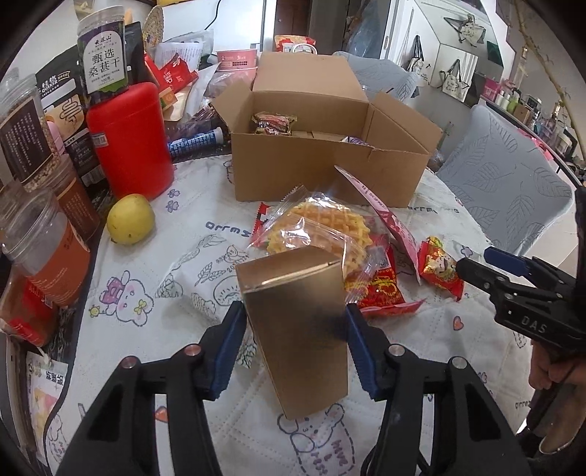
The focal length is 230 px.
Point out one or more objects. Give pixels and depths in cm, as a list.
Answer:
- yellow fruit (130, 219): 18.4 cm
- waffle packet (318, 227): 18.5 cm
- red canister (130, 139): 18.3 cm
- gold box (296, 329): 9.0 cm
- open cardboard box (322, 161): 21.9 cm
- red packet (381, 289): 17.0 cm

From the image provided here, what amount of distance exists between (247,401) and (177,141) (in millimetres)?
386

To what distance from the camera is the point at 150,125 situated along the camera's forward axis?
0.197m

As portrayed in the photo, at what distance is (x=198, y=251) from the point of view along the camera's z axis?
163 millimetres

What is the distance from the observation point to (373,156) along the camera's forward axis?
0.697 ft

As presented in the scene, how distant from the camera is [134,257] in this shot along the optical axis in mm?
199

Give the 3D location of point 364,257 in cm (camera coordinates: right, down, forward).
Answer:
(6.0, 0.8, 17.8)

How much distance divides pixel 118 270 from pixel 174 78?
41.6 cm

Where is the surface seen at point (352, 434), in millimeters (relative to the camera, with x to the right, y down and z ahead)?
(45, 139, 120)

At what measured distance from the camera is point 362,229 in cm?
19.0

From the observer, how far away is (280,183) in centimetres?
24.3

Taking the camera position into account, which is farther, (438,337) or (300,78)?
(300,78)

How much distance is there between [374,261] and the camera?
0.180m

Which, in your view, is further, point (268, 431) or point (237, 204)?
point (237, 204)

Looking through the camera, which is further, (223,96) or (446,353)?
(223,96)

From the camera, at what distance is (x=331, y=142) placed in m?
0.200

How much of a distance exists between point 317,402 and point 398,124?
0.368 metres

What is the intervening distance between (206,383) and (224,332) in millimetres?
25
